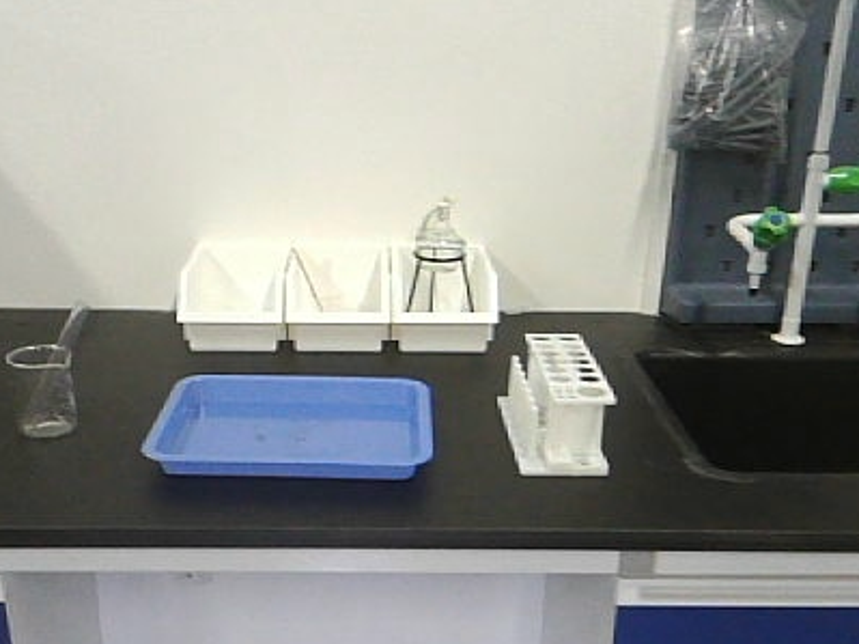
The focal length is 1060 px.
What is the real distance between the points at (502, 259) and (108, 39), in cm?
69.9
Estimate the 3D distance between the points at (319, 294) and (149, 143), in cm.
35.6
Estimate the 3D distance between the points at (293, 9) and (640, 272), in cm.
68.1
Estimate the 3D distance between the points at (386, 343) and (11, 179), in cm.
67.4
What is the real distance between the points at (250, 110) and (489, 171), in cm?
38.7
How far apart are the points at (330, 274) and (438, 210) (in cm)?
20.9
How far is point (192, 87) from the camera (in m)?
1.633
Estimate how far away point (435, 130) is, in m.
1.649
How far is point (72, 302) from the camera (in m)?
1.768
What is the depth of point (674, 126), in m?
1.568
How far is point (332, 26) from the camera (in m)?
1.591
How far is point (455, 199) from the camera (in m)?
1.678
